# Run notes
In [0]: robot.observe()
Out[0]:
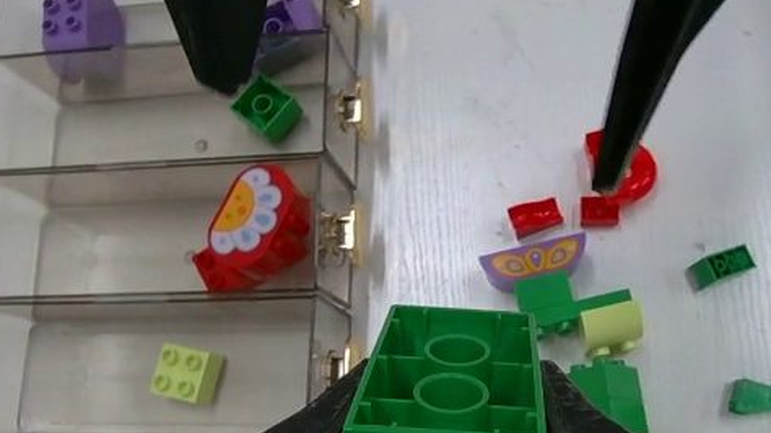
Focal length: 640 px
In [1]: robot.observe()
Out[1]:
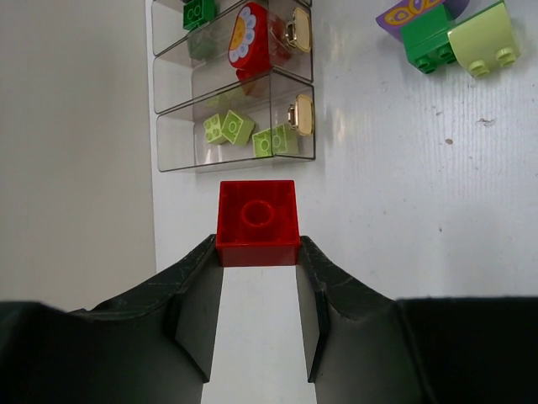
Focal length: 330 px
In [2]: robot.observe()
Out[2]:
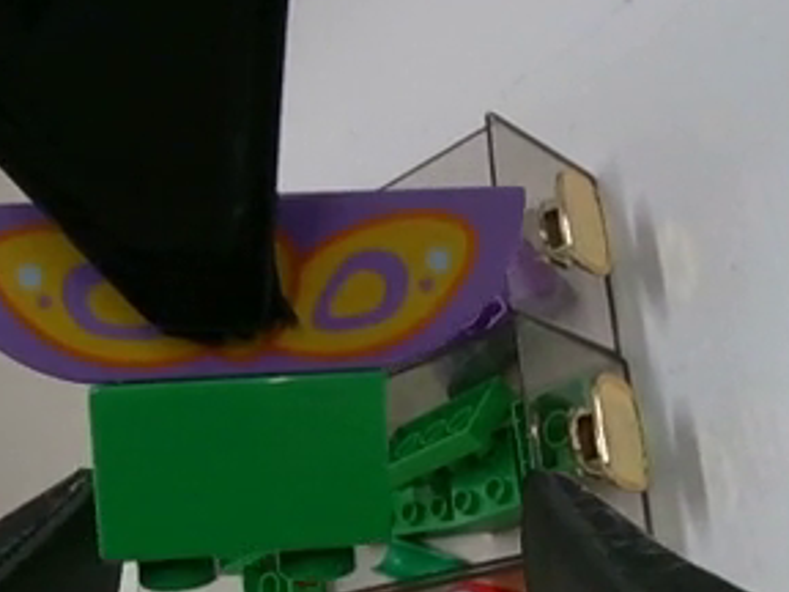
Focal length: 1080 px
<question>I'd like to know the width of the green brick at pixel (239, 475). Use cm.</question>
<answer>2.0</answer>
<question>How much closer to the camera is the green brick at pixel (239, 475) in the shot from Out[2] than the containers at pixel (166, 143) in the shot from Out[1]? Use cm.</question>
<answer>34.9</answer>
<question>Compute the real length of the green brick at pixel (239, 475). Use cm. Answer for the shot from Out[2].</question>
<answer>3.1</answer>
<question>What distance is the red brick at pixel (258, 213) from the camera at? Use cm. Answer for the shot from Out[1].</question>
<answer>13.3</answer>
